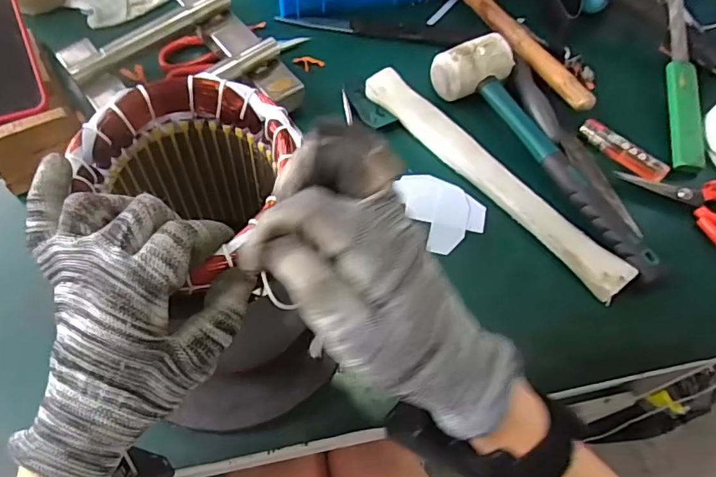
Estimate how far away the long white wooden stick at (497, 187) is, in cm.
46.3
